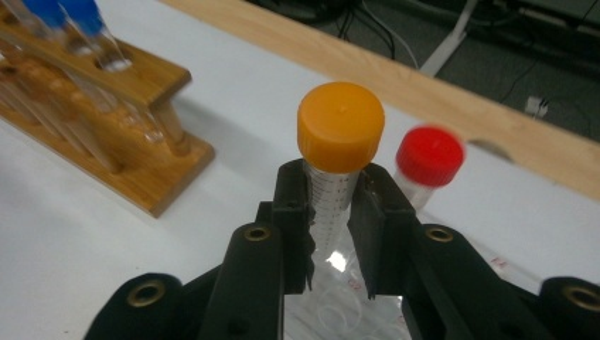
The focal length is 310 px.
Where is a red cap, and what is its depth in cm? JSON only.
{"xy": [430, 156], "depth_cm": 10.0}
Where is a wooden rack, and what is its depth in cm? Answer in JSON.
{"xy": [146, 169], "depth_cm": 22.7}
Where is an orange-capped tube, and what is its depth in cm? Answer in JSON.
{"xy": [340, 111], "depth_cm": 5.9}
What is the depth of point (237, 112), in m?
0.285
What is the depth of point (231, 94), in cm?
29.9
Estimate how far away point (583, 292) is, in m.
0.055
